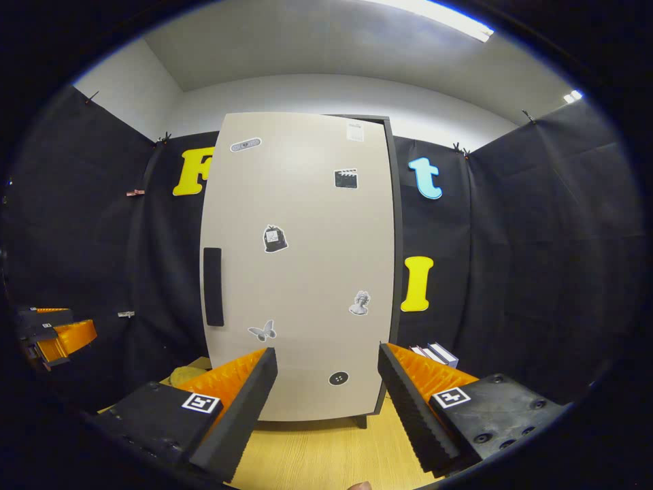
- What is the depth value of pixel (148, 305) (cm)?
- 74.9 centimetres
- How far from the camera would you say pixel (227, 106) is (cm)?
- 102.0 centimetres
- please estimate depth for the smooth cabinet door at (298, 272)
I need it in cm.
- 36.1 centimetres
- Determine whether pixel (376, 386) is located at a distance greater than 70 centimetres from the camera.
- No
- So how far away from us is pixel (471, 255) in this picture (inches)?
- 37.7 inches
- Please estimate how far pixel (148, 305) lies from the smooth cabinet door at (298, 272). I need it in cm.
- 92.9 centimetres
